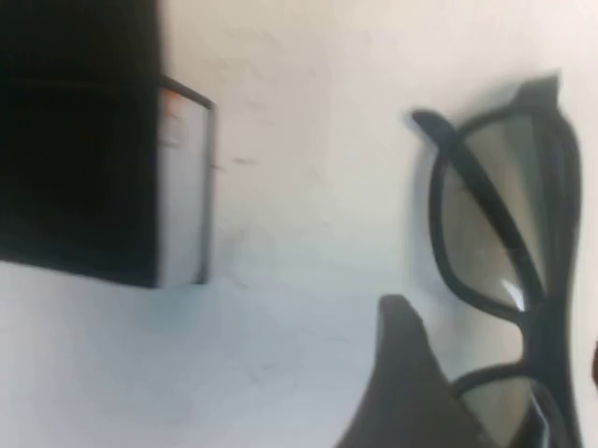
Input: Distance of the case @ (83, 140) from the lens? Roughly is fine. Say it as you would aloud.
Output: Seven inches
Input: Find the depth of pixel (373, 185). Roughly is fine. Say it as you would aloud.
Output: Eight inches
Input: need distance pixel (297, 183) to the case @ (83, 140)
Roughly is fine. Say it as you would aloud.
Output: Three inches
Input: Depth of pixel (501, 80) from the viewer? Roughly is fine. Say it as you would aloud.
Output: Seven inches
